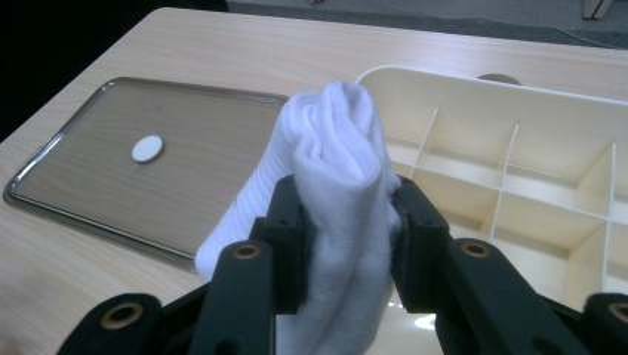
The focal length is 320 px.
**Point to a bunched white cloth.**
(333, 184)

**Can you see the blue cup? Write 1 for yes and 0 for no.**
0

